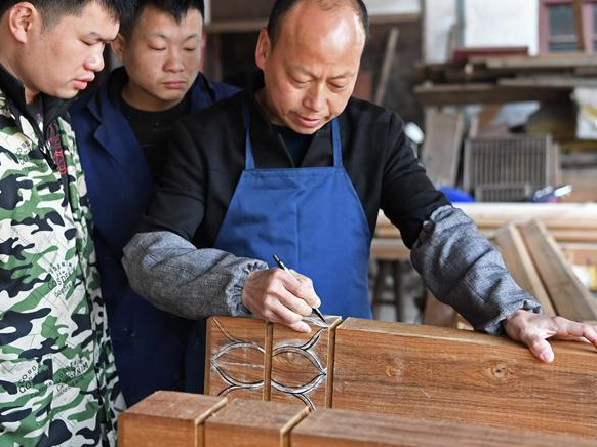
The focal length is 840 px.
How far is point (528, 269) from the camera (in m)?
3.19
